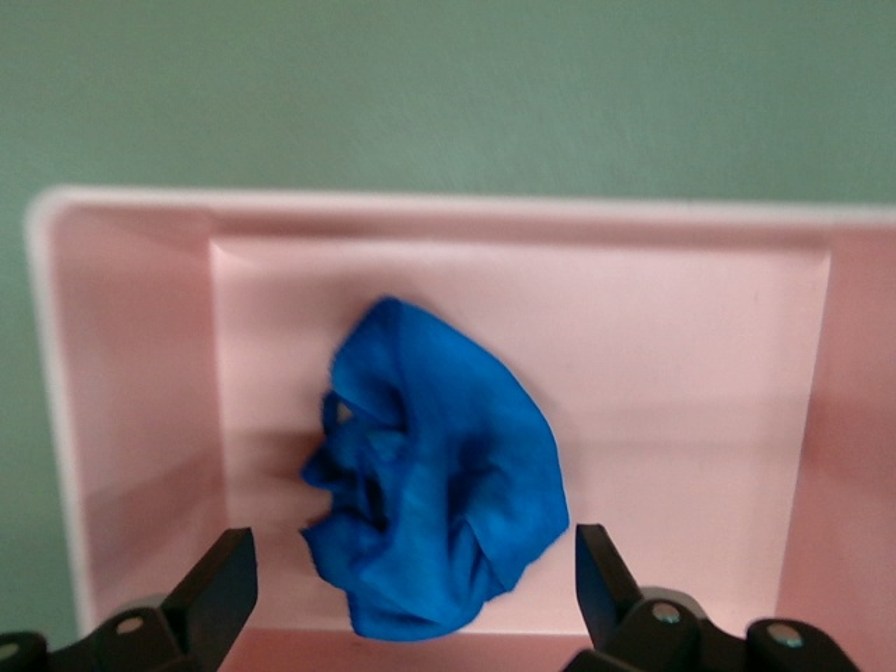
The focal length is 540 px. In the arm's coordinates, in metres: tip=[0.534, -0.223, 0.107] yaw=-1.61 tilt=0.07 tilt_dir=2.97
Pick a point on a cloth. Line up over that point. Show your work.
Cloth: pixel (437, 462)
Going straight down, the gripper lands at: (425, 450)
Error right in the image: about 0.005 m
Error up in the image: about -0.007 m
Image right, in the arm's axes = (cos(yaw), sin(yaw)) = (cos(-1.61), sin(-1.61)) = (-0.039, -0.999)
Image up, in the arm's axes = (-sin(yaw), cos(yaw)) = (0.999, -0.039)
Move = error right * image right + error up * image up = 0.005 * (-0.039, -0.999) + (-0.007) * (0.999, -0.039) = (-0.007, -0.005) m
New position = tip + move = (0.534, -0.223) + (-0.007, -0.005) = (0.527, -0.228) m
Length of the move = sqrt((-0.007)^2 + (-0.005)^2) = 0.009 m
Lined up before moving (within 0.02 m)? 0.009 < 0.02, so yes
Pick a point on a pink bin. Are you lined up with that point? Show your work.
Pink bin: pixel (702, 349)
Going straight down, the gripper lands at: (425, 450)
Error right in the image: about 0.136 m
Error up in the image: about 0.032 m
Image right, in the arm's axes = (cos(yaw), sin(yaw)) = (cos(-1.61), sin(-1.61)) = (-0.039, -0.999)
Image up, in the arm's axes = (-sin(yaw), cos(yaw)) = (0.999, -0.039)
Move = error right * image right + error up * image up = 0.136 * (-0.039, -0.999) + 0.032 * (0.999, -0.039) = (0.027, -0.137) m
New position = tip + move = (0.534, -0.223) + (0.027, -0.137) = (0.561, -0.360) m
Length of the move = sqrt(0.027^2 + (-0.137)^2) = 0.140 m
Lined up (within 0.02 m)? 0.140 >= 0.02, so no
